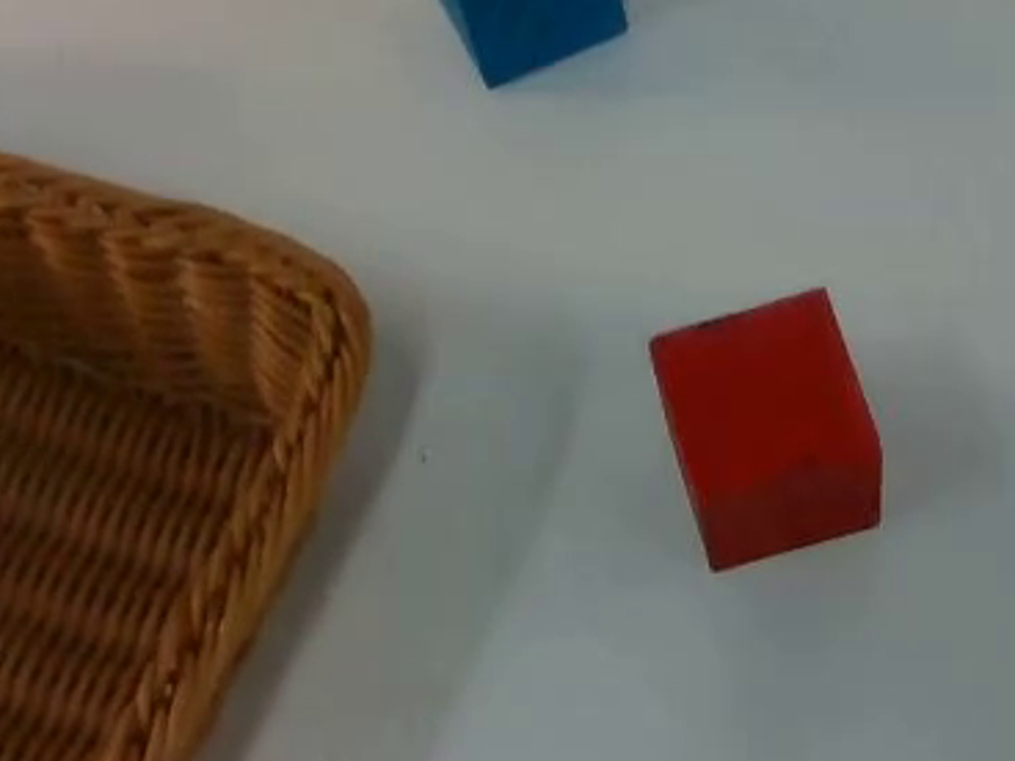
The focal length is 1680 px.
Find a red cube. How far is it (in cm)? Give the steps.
Location: (765, 401)
Edges: (739, 315), (806, 545)
Apparent span = √((806 − 739)² + (545 − 315)²) = 240 px
Actual span ≈ 6.4 cm
Depth = focal length × actual span ÷ apparent span = 1680 × 6.4 ÷ 240 = 44.8 cm
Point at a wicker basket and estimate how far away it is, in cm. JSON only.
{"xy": [108, 379], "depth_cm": 48.9}
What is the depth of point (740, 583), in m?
0.455
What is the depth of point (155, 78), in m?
0.541
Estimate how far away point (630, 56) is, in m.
0.529
